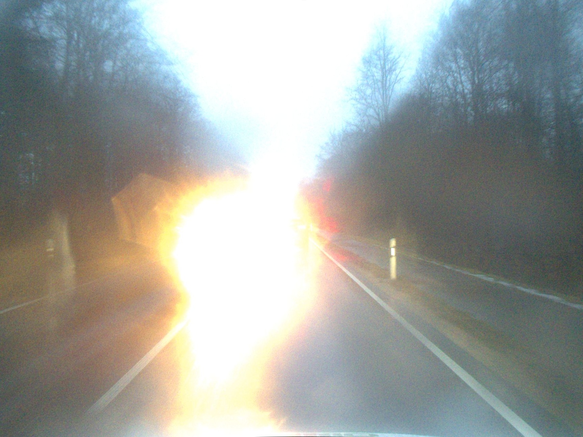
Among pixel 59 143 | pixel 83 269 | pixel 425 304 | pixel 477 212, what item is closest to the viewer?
pixel 425 304

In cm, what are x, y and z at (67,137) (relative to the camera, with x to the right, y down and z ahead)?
(-1409, -486, 3734)

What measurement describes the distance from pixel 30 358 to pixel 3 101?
95.5 ft

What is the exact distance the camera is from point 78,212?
3232cm

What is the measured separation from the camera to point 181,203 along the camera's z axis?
201 feet

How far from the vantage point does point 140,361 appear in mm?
6257

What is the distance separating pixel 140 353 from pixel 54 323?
948 cm

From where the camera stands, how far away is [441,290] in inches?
457

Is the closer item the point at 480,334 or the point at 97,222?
the point at 480,334

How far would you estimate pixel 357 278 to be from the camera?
49.5ft

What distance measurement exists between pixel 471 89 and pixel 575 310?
724 inches

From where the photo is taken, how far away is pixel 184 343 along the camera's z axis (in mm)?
7009

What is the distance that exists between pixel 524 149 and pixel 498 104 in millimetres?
2626

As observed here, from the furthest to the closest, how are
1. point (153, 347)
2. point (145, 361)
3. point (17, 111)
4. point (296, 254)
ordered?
point (17, 111) > point (296, 254) > point (153, 347) > point (145, 361)

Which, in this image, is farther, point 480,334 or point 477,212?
point 477,212

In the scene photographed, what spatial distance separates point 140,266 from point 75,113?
16349 mm

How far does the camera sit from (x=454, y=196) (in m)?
33.8

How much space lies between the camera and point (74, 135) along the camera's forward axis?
3233cm

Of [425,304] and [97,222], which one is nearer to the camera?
[425,304]

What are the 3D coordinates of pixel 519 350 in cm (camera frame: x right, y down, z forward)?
(278, 154, 712)

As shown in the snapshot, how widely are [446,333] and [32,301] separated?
783 cm

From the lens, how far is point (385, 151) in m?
54.8

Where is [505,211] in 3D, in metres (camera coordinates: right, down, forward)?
(9.70, -0.29, 26.54)
